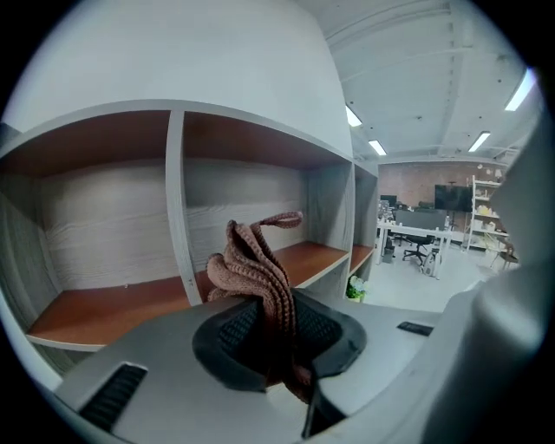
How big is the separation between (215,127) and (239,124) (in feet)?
0.09

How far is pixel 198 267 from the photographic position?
0.22 meters

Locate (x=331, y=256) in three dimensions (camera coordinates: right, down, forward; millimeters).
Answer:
(120, 76, 273)

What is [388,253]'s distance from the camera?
6.886 feet

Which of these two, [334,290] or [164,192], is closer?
[164,192]

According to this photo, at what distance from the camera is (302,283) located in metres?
0.19

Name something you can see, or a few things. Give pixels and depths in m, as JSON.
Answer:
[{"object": "cloth", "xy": [256, 264], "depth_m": 0.088}, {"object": "divider", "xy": [175, 209], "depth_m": 0.089}]

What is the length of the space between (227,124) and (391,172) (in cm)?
530.9

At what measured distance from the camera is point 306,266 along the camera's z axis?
237 mm

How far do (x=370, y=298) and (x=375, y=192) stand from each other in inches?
65.91

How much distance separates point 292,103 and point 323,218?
36.1cm

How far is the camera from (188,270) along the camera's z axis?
98 millimetres

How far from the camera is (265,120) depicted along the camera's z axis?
13.0 centimetres

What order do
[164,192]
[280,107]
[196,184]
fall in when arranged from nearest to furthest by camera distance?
[164,192], [196,184], [280,107]

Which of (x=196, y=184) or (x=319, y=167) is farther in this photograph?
(x=319, y=167)

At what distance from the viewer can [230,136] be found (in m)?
0.15

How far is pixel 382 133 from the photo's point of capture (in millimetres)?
2372

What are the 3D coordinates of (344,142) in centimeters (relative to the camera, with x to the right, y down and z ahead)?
(30.2, -36.0, 49.9)
